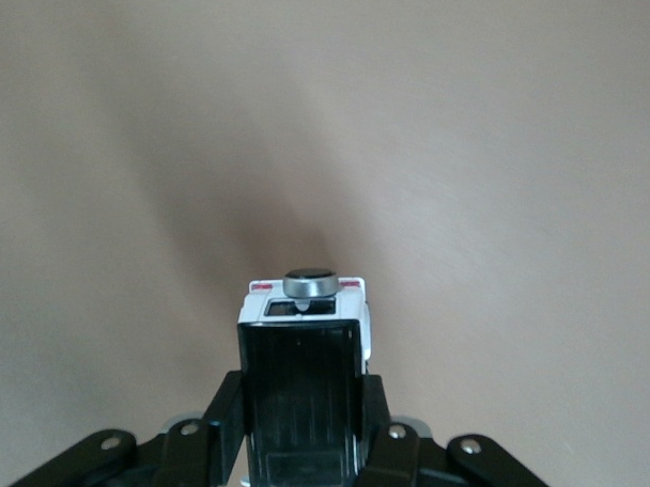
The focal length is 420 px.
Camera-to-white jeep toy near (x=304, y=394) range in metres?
0.15
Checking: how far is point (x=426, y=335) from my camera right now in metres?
0.26
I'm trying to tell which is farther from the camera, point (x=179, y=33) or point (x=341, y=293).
point (x=179, y=33)
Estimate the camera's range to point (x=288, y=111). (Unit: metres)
0.25
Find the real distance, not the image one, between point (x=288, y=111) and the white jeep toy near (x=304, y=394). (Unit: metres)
0.17
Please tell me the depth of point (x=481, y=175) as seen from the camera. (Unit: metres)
0.25
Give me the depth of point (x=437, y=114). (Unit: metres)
0.25
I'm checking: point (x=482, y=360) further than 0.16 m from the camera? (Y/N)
Y.
